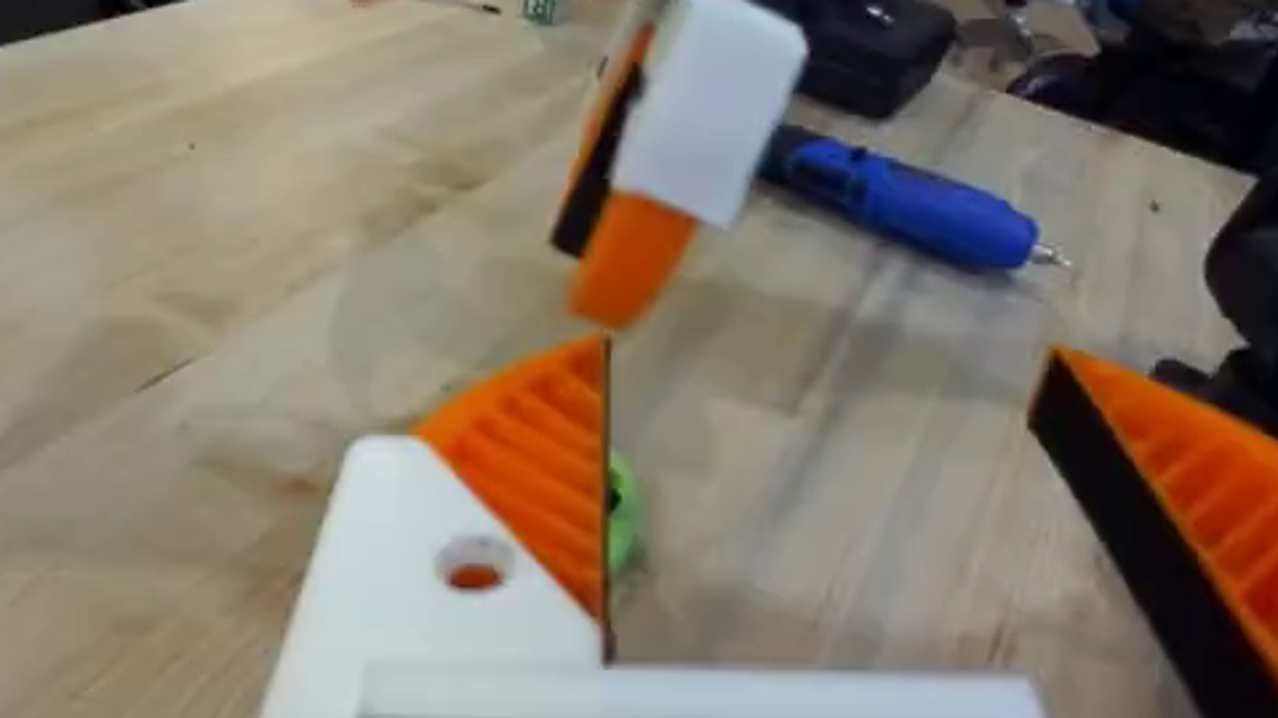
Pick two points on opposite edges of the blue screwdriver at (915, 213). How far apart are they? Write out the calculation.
Real size ≈ 4.4 cm
Edges: (904, 241), (931, 175)
Size in pixels = √((931 − 904)² + (241 − 175)²) = 71 px
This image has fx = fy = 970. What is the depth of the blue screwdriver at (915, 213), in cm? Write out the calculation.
Distance = focal length × real size ÷ size in pixels = 970 × 4.4 ÷ 71 = 60.1 cm
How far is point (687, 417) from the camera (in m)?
0.439
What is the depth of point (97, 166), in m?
0.520
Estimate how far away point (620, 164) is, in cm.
28.0
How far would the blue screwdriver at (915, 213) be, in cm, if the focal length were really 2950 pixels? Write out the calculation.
Distance = focal length × real size ÷ size in pixels = 2950 × 4.4 ÷ 71 = 182.8 cm
